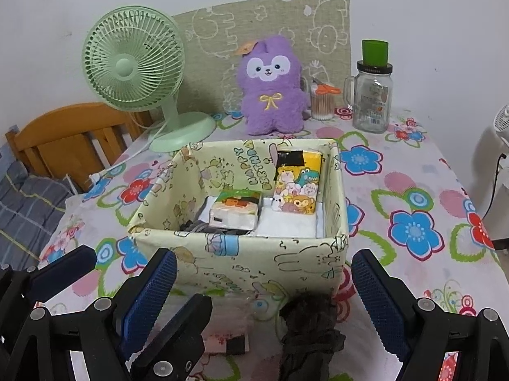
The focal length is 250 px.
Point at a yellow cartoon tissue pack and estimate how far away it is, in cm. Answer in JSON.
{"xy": [298, 167], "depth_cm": 28.0}
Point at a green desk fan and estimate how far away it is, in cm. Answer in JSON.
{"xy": [134, 47], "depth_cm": 34.4}
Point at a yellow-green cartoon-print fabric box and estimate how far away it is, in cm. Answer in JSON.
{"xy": [230, 263], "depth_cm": 20.5}
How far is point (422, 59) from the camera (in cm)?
47.1
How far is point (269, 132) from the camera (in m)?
0.517
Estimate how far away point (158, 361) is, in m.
0.068
